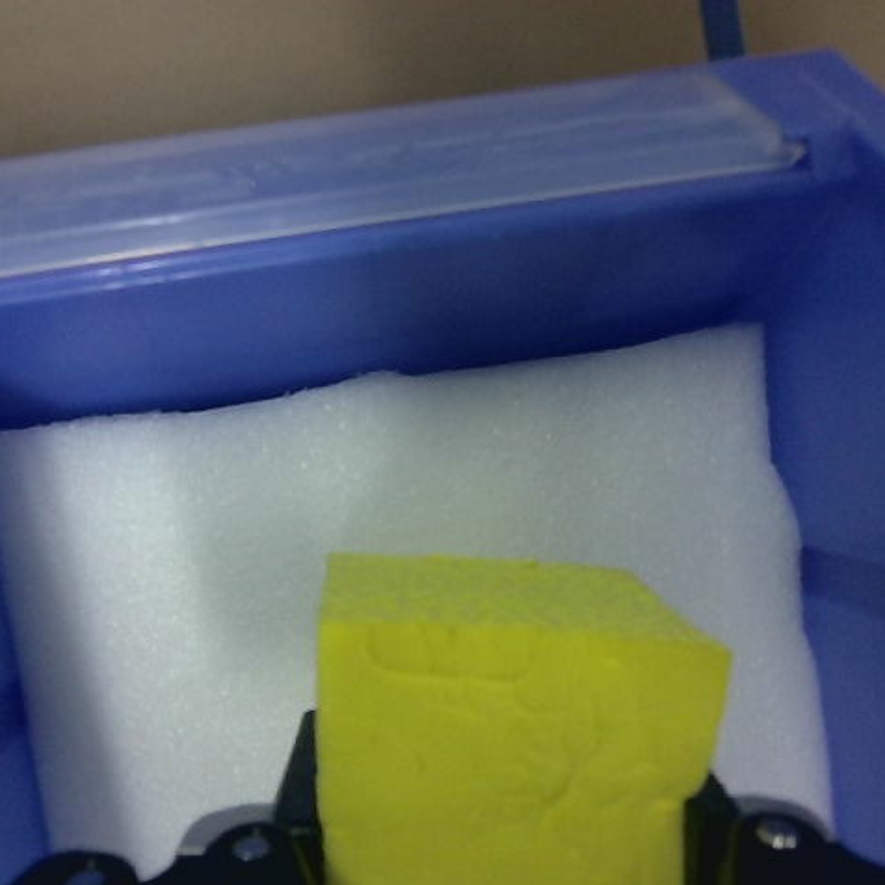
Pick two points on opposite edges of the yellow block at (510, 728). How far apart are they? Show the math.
Real size ≈ 5.3 cm
Endpoints: (319, 722), (714, 735)
Size in pixels = √((714 − 319)² + (735 − 722)²) = 395 px
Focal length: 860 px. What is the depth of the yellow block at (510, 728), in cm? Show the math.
Distance = focal length × real size / size in pixels = 860 × 5.3 / 395 = 11.5 cm
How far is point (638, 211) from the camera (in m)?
0.156
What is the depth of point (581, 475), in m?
0.192
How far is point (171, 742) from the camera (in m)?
0.187
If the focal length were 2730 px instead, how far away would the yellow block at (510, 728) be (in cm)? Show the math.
Distance = focal length × real size / size in pixels = 2730 × 5.3 / 395 = 36.6 cm
